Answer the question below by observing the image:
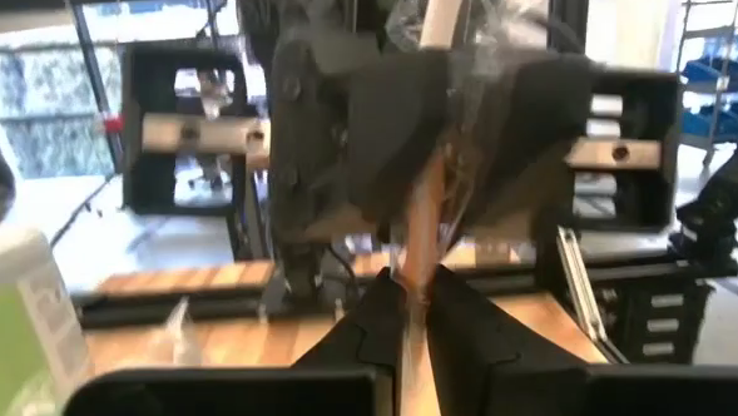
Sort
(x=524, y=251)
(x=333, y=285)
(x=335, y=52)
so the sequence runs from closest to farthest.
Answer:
(x=335, y=52) < (x=333, y=285) < (x=524, y=251)

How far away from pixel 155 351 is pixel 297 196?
515mm

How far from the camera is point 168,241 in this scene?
10.229ft

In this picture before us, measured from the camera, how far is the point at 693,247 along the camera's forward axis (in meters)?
0.586

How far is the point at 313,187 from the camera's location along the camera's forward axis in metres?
0.123

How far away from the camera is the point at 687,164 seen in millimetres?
3544

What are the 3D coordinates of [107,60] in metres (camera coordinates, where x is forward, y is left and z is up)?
(4.096, 2.619, 1.473)

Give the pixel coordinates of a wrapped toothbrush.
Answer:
[422,221]

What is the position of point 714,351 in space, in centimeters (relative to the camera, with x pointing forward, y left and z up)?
(159.6, -140.8, -58.4)

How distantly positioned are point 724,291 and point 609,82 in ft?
8.376

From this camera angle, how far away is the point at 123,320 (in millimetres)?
593

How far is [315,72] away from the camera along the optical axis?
0.116 meters

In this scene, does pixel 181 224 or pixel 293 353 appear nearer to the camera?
pixel 293 353

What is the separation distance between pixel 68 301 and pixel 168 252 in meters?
2.764

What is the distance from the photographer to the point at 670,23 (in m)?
3.364

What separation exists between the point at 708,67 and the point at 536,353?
4.577 meters

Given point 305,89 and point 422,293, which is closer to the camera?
point 422,293

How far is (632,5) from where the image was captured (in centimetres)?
335.3
